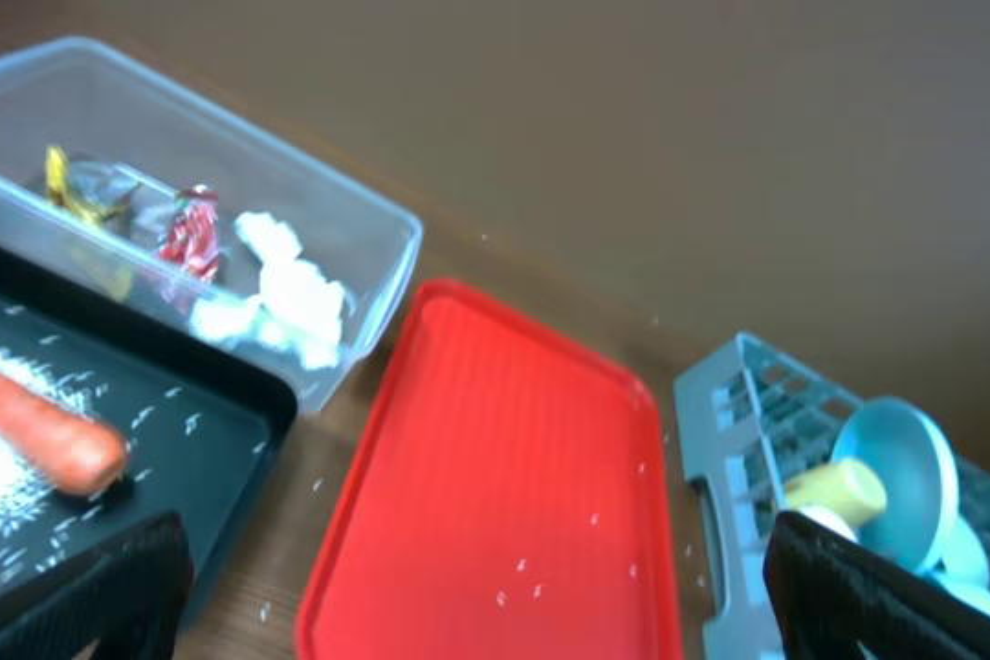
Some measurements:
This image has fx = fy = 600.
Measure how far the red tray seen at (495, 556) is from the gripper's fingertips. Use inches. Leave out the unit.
15.3
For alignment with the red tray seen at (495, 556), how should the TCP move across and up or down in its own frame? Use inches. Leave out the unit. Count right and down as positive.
(0.4, 11.2)
